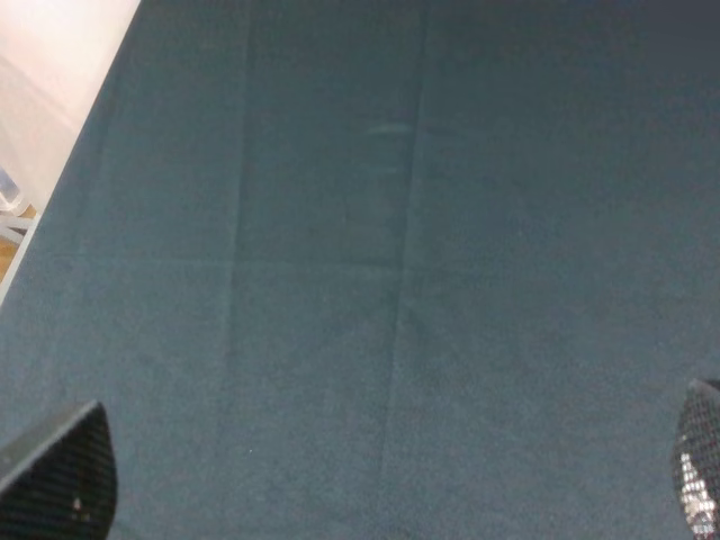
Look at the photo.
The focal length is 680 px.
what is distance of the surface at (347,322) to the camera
40.8 cm
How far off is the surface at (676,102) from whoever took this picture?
45.7 cm
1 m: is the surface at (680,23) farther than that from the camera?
nope
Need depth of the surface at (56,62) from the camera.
62.9 cm
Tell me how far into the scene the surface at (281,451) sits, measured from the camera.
36.4 cm
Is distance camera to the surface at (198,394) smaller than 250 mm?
nope
